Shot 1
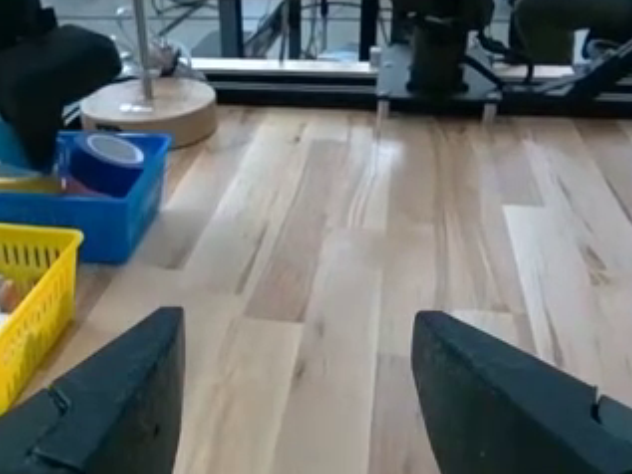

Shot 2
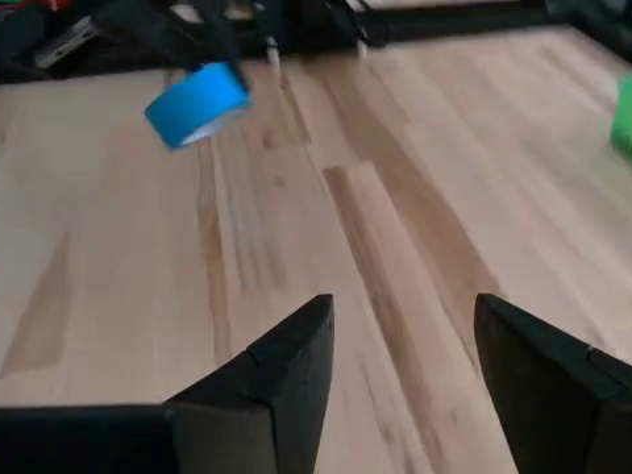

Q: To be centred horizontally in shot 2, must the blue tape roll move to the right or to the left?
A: Right.
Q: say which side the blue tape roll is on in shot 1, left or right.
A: Left.
